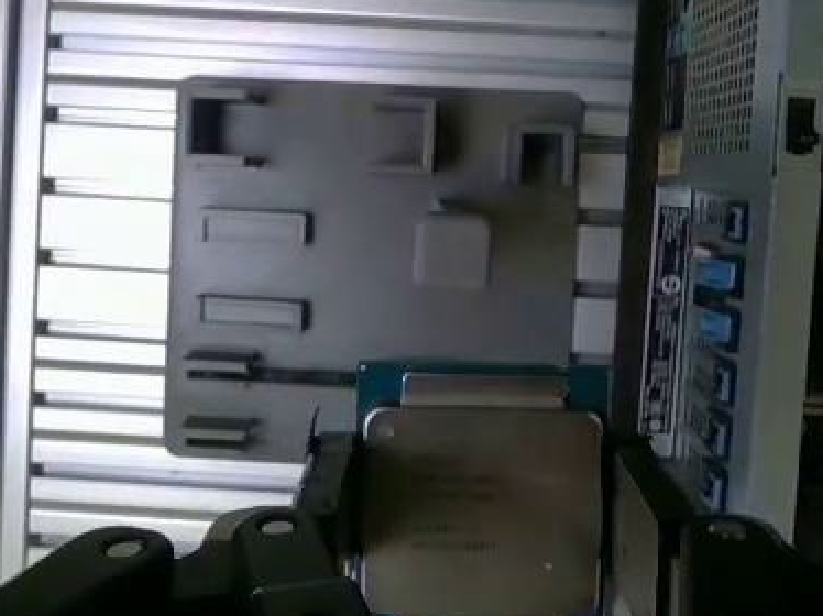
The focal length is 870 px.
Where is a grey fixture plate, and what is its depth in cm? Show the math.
Pixel: (348, 190)
Opposite edges: (170, 265), (573, 284)
Apparent size = √((573 - 170)² + (284 - 265)²) = 403 px
Physical size ≈ 21.7 cm
Depth = focal length × physical size / apparent size = 870 × 21.7 / 403 = 46.8 cm
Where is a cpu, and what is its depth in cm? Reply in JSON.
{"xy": [478, 515], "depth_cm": 15.6}
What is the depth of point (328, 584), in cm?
9.8
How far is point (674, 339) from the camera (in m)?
0.45
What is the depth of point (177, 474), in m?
0.48
